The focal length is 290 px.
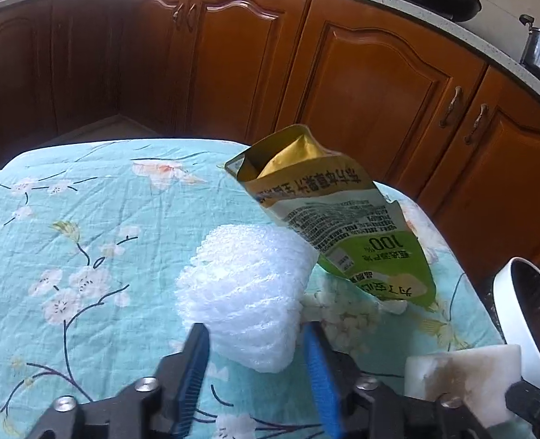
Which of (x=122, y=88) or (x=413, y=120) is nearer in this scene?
(x=413, y=120)

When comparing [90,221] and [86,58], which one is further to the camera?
[86,58]

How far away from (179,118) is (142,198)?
3.432 ft

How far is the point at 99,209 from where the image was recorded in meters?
0.21

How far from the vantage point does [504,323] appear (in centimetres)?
22.0

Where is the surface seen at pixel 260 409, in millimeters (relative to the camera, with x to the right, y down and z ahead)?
(-4, 99, 130)

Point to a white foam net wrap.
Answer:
(248, 288)

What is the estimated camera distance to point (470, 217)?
64.4cm

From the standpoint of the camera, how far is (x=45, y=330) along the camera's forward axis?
0.13m

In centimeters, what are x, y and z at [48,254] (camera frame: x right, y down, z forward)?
(-15.9, 2.0, 16.7)

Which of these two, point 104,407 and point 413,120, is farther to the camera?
point 413,120

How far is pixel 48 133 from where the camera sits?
0.91 meters

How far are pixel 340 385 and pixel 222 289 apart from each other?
0.07m

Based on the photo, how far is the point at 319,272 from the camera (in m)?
0.22

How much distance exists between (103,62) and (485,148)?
143.8 cm

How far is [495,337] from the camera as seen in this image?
200 millimetres

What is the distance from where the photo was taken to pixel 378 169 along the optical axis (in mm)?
764

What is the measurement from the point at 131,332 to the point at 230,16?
0.98 meters
